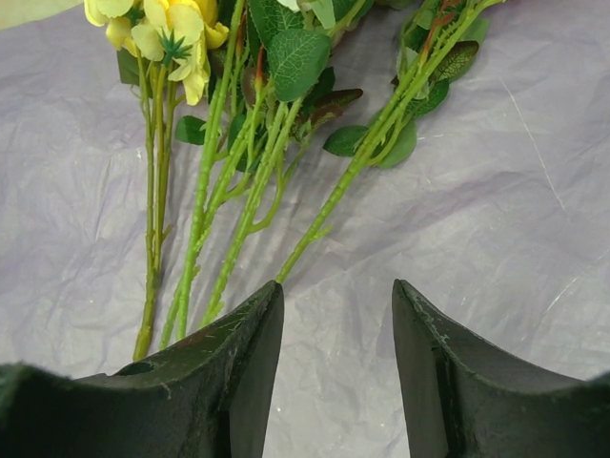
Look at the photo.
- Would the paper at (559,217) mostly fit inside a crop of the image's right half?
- yes
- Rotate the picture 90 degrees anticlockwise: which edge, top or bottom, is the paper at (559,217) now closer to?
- top
